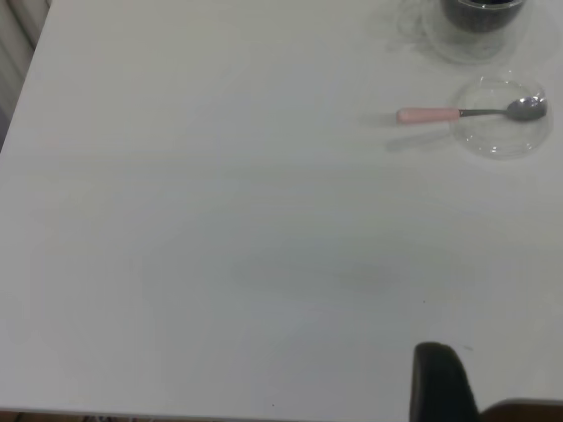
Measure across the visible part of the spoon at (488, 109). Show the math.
Physical size ≈ 13.2 cm
Opposite edges: (397, 112), (546, 108)
Size in the image = √((546 − 397)² + (112 − 108)²) = 149 px
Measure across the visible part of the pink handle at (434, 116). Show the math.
Physical size ≈ 5.7 cm
Opposite edges: (396, 116), (459, 116)
Size in the image = 459 − 396 = 63 px
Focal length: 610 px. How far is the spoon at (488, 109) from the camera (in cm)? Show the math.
Depth = focal length × physical size ÷ size in the image = 610 × 13.2 ÷ 149 = 54.0 cm
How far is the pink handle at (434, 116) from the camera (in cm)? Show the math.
Depth = focal length × physical size ÷ size in the image = 610 × 5.7 ÷ 63 = 55.2 cm
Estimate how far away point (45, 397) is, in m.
0.470
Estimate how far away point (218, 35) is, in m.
0.612
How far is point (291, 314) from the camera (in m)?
0.489
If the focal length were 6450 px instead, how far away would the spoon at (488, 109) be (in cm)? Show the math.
Depth = focal length × physical size ÷ size in the image = 6450 × 13.2 ÷ 149 = 571.4 cm
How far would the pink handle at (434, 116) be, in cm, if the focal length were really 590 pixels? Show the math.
Depth = focal length × physical size ÷ size in the image = 590 × 5.7 ÷ 63 = 53.4 cm
